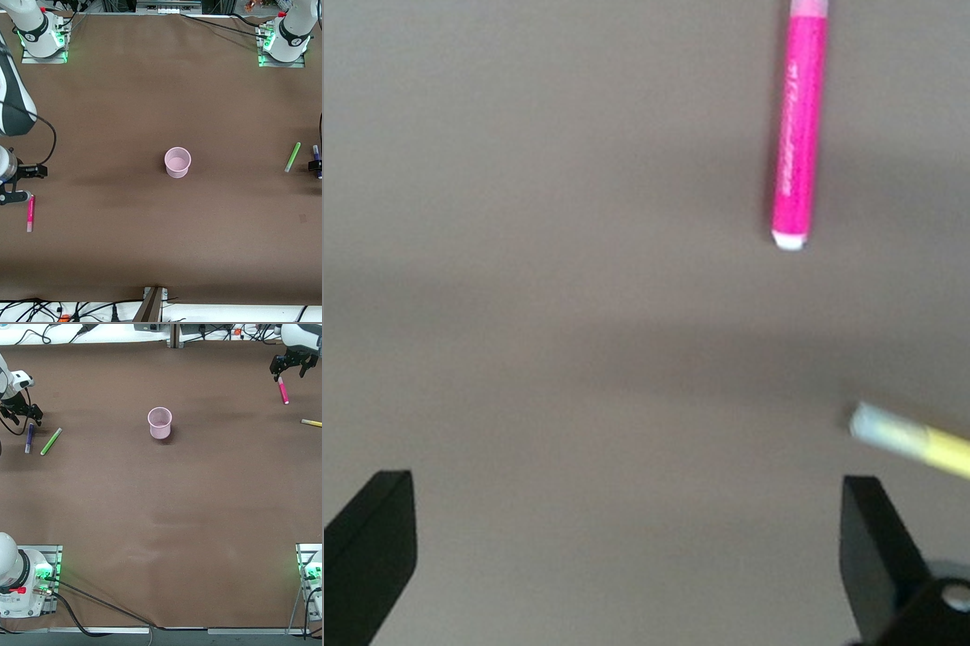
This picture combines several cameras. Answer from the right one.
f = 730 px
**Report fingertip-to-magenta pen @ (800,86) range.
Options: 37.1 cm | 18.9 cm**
18.9 cm

